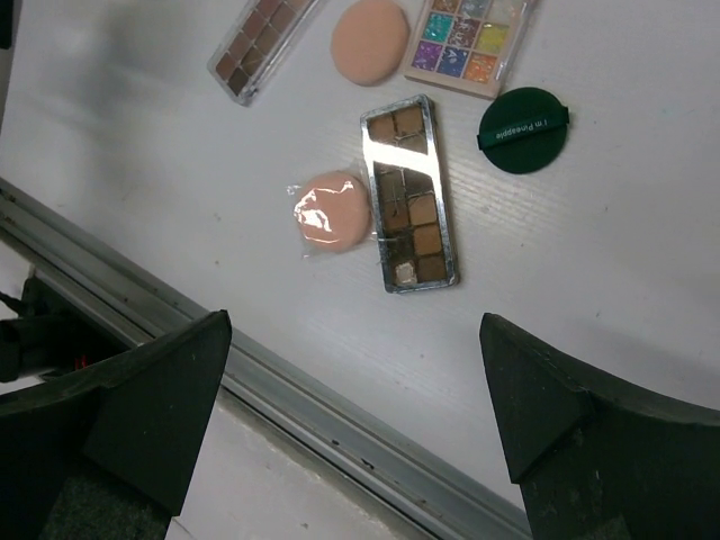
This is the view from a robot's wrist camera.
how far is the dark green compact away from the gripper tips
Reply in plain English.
183 mm from the fingertips.
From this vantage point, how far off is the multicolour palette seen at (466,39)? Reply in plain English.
It's roughly 284 mm from the lens.
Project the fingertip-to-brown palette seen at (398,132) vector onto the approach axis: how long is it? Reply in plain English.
187 mm along the approach axis.
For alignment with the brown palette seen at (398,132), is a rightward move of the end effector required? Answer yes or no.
yes
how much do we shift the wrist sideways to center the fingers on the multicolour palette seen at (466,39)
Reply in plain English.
Should be 67 mm right.
